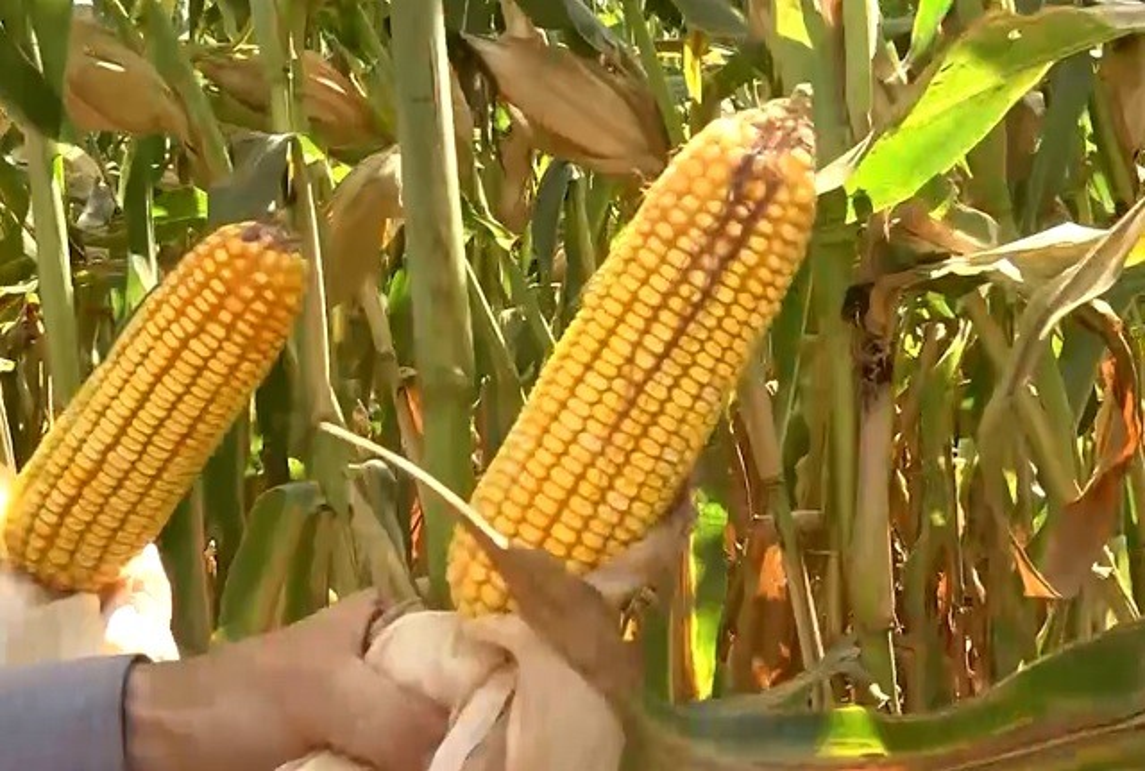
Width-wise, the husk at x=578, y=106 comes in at 0.2 feet.
